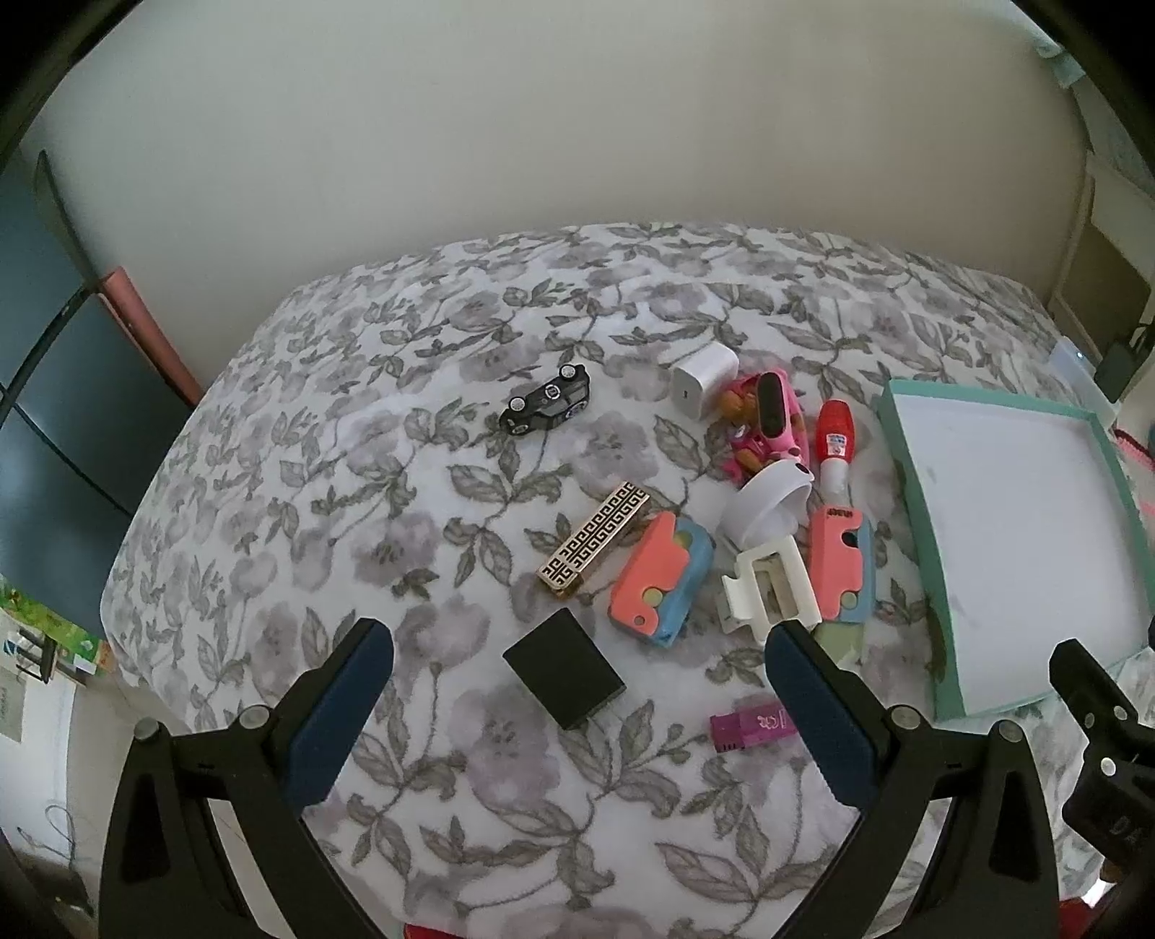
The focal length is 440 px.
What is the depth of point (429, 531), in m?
0.30
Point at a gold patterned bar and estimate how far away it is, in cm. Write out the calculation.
Location: (596, 539)
Opposite edges: (549, 588), (643, 490)
Size in the image = √((643 − 549)² + (588 − 490)²) = 136 px
Physical size ≈ 8.1 cm
Distance from the camera = focal length × physical size ÷ size in the image = 440 × 8.1 ÷ 136 = 26.2 cm
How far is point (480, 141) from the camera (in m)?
0.46
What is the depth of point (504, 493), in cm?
30.3
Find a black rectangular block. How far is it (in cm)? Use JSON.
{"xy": [564, 669], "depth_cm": 20.6}
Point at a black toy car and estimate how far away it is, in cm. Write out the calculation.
Location: (547, 409)
Opposite edges: (505, 431), (589, 377)
Size in the image = √((589 − 505)² + (431 − 377)²) = 100 px
Physical size ≈ 7.1 cm
Distance from the camera = focal length × physical size ÷ size in the image = 440 × 7.1 ÷ 100 = 31.2 cm
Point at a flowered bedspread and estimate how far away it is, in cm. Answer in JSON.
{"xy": [304, 448], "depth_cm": 38.1}
